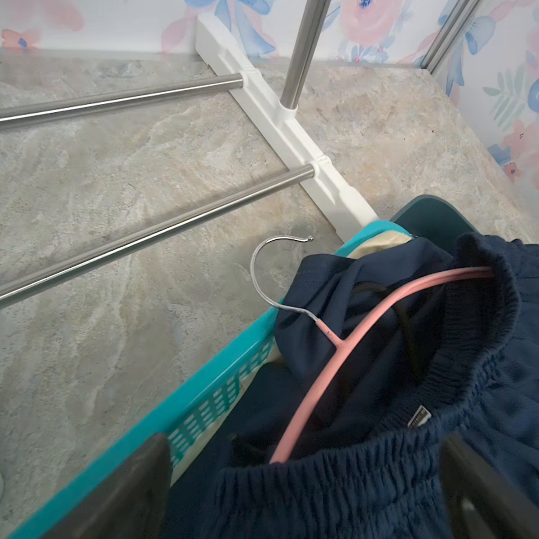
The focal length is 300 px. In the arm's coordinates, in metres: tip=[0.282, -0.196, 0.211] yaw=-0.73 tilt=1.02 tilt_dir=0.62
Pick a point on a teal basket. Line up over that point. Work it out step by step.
Teal basket: pixel (204, 397)
Where the gripper would land: (263, 449)
Error right in the image ≈ -0.032 m
Error up in the image ≈ 0.025 m
Image right, in the arm's axes = (cos(yaw), sin(yaw)) = (cos(-0.73), sin(-0.73)) = (0.745, -0.667)
Image up, in the arm's axes = (-sin(yaw), cos(yaw)) = (0.667, 0.745)
Move = error right · image right + error up · image up = -0.032 · (0.745, -0.667) + 0.025 · (0.667, 0.745) = (-0.007, 0.040) m
Goal = tip + move = (0.282, -0.196) + (-0.007, 0.040) = (0.275, -0.156) m
Length of the move = √((-0.007)² + 0.040²) = 0.041 m
Lined up to begin with (within 0.02 m)? 0.041 ≥ 0.02, so no
